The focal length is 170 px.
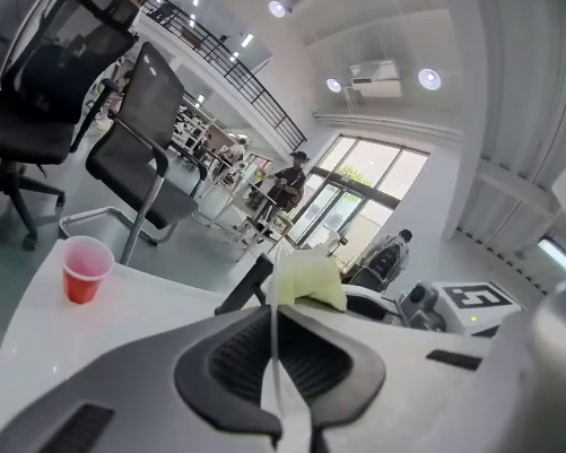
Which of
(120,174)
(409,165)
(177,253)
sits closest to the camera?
(120,174)

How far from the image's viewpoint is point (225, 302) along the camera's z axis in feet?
1.113

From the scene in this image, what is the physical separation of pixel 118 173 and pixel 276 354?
81.9 cm

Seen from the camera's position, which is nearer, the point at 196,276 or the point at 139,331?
the point at 139,331

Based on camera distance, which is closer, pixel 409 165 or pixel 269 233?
pixel 269 233

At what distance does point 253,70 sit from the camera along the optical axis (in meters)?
4.170

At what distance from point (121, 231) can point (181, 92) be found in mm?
964

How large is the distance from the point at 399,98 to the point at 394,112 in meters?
0.407

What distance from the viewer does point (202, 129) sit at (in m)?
4.502

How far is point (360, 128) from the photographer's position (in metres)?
4.802

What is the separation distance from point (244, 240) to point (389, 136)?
4861mm

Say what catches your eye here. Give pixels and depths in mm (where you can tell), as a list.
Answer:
- plate [276,327]
- cloth [306,281]: 134 mm

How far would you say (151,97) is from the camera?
0.546 m

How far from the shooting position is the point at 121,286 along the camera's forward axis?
0.694 ft

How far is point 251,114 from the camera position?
485.4 cm

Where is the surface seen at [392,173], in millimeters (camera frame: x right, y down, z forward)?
(2939, -1401, 4052)

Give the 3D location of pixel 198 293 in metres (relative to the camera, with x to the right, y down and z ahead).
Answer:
(-0.188, 0.151, 0.342)

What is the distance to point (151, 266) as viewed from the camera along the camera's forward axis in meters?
0.856
